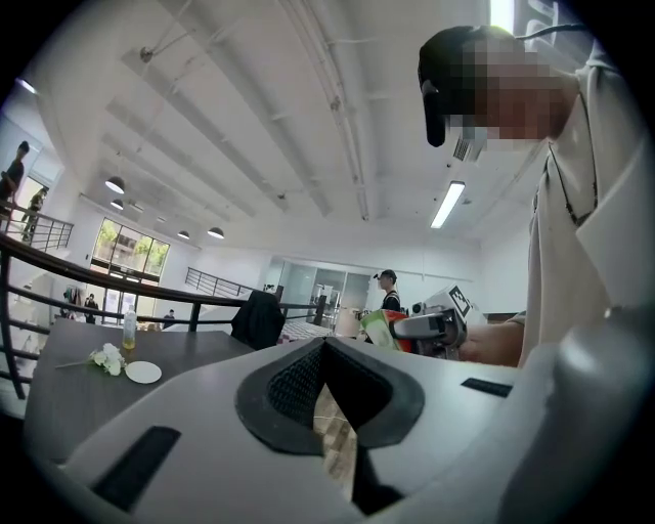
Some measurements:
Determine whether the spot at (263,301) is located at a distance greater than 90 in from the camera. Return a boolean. False
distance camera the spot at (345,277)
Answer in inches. Around 210.7 in.
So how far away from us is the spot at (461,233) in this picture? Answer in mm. About 2912 mm.
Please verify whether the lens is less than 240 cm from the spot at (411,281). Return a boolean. False
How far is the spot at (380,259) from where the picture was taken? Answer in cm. 364.6 cm from the camera.
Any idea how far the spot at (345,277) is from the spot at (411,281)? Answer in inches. 97.2 in
